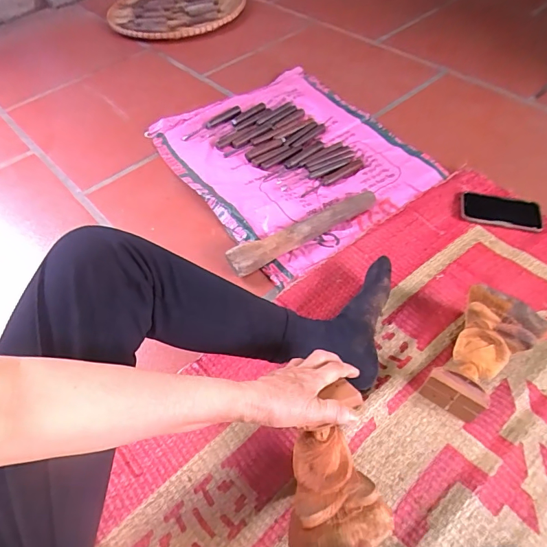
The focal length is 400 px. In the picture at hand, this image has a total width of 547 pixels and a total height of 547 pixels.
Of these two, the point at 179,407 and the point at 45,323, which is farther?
the point at 45,323

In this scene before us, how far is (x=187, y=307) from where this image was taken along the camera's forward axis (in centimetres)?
49.7

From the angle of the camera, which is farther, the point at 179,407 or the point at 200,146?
the point at 200,146

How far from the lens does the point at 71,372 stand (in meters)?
0.332

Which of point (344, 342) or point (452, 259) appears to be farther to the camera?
point (452, 259)

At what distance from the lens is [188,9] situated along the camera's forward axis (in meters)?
1.335

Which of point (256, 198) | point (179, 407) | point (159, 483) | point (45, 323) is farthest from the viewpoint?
point (256, 198)

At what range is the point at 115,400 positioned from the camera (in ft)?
1.105

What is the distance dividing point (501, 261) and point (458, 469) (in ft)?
1.208

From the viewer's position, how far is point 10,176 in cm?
95.3

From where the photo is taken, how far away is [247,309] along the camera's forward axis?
1.767 feet

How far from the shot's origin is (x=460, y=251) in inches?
28.89

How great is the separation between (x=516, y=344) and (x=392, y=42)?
979 mm

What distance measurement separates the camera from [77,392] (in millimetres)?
322

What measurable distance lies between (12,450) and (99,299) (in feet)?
0.540

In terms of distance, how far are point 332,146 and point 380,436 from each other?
0.642 meters

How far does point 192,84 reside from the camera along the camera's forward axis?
1187 mm

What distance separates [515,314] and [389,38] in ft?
3.256

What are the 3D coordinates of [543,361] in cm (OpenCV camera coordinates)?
(40.7, 13.3, 60.6)

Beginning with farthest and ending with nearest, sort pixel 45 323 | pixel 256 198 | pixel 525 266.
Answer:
pixel 256 198 → pixel 525 266 → pixel 45 323

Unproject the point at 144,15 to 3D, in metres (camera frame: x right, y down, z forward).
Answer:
(-0.427, -0.856, 1.337)

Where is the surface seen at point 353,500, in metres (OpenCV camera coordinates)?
(0.092, 0.260, 0.461)

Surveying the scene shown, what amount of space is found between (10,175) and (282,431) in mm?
868
